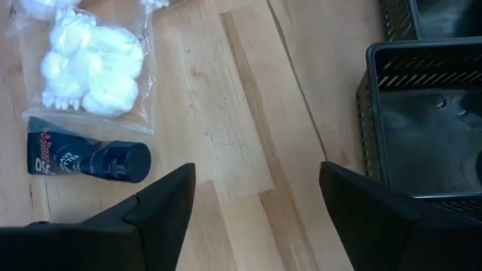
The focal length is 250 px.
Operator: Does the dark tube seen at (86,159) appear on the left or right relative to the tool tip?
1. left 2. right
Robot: 1.
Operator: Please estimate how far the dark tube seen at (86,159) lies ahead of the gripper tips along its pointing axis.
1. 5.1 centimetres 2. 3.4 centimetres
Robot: 1.
